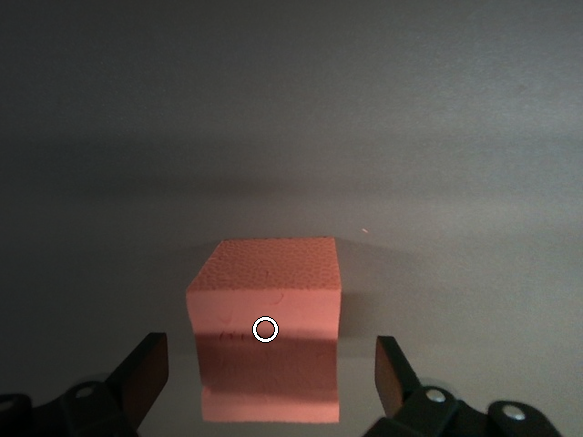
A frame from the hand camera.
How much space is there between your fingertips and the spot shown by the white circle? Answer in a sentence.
The distance separating the spot shown by the white circle from the fingertips is 3.8 centimetres.

